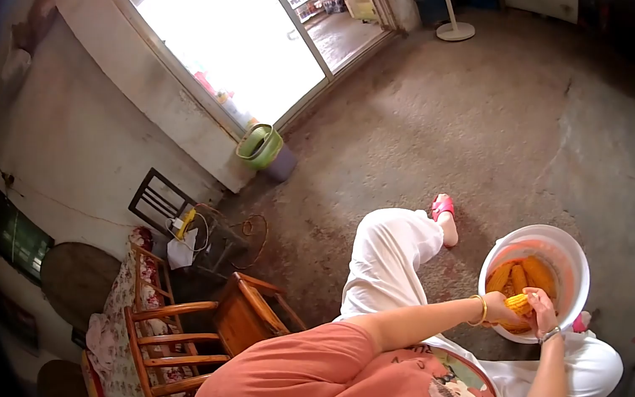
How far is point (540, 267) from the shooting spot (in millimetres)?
586

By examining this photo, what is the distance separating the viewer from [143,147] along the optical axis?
3.878 feet

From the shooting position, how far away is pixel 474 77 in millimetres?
1262

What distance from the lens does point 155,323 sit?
0.945 metres

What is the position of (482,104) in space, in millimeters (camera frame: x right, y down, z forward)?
(891, -524, 1148)

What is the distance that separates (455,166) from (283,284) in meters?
1.022

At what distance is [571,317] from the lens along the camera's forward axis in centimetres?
34.0

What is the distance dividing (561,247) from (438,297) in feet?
1.647

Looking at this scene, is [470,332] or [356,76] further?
[356,76]

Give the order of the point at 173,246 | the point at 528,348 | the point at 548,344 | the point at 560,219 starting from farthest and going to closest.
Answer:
the point at 173,246 → the point at 560,219 → the point at 528,348 → the point at 548,344

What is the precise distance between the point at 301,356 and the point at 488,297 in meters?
0.421

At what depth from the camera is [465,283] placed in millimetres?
812

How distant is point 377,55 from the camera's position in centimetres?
178.5

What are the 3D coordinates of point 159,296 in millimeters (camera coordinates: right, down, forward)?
(-866, 516, 1129)

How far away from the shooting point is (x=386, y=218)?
0.629 m

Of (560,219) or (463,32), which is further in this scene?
(463,32)

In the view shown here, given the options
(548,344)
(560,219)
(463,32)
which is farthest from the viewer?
(463,32)

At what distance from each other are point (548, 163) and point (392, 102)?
3.266 feet

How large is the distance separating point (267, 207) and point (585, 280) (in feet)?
5.230

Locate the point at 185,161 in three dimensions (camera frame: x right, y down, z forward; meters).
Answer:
(-0.824, -0.215, 1.437)

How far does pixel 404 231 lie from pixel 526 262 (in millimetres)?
476

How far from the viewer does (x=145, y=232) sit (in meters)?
1.481

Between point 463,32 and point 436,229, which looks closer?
point 436,229
